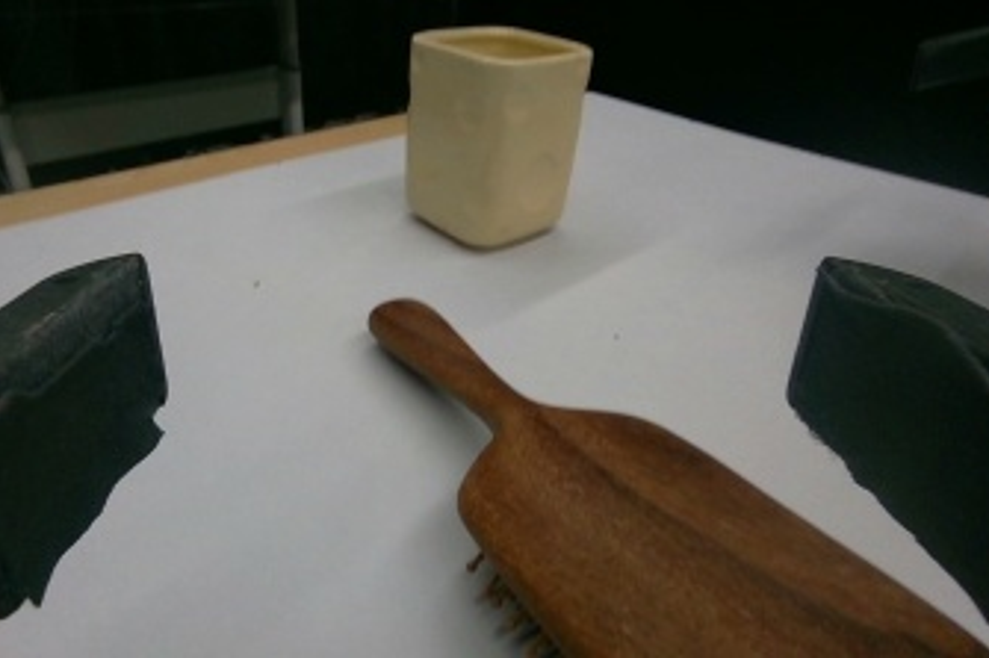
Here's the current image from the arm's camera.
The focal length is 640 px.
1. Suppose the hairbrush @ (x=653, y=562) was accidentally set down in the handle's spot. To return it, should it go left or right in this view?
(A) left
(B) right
B
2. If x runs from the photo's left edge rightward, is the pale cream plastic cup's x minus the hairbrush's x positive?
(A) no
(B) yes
A
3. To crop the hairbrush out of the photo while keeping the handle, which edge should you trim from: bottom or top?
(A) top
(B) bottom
B
